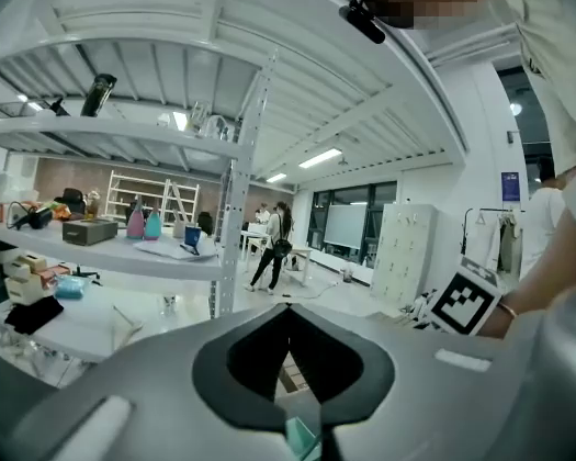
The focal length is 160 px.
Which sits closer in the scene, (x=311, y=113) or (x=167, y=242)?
(x=167, y=242)

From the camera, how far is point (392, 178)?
11.048 feet

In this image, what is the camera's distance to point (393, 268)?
8.730 ft

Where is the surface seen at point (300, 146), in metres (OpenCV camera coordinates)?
(0.244, -1.713, 3.135)

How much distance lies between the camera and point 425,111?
123.7 cm

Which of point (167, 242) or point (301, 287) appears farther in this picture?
point (301, 287)

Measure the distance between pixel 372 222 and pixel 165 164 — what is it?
14.127ft

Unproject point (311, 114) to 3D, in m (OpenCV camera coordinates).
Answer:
(0.346, -1.753, 2.172)

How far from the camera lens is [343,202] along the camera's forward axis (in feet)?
15.851

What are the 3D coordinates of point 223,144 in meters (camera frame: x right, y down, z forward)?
(-0.211, -0.278, 0.479)

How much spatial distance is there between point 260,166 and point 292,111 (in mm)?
2905

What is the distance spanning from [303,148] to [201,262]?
3264mm

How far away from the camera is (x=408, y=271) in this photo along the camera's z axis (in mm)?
2423

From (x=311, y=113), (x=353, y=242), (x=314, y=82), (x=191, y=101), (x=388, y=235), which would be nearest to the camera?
(x=191, y=101)

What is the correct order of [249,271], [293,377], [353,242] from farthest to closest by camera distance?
[353,242] → [249,271] → [293,377]

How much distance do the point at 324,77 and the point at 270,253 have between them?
2.466 metres

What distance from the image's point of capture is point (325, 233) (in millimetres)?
5350

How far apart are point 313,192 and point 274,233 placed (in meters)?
3.408

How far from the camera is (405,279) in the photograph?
2.454m

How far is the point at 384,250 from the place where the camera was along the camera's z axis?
2848 mm

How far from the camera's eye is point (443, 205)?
2286 millimetres

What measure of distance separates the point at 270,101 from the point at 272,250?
221.6 cm

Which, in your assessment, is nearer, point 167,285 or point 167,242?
point 167,242
